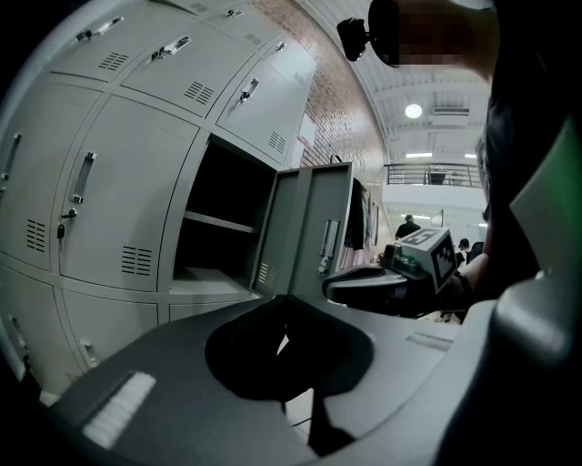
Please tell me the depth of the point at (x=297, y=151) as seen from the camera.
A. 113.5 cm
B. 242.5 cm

A

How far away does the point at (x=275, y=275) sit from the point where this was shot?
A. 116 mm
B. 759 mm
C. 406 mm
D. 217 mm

C

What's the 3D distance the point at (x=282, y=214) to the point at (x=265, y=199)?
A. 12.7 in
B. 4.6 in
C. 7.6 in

B

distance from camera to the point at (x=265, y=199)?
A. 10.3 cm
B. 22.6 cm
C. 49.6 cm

C

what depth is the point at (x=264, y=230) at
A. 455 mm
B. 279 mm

A

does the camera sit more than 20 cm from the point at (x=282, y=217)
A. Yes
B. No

A

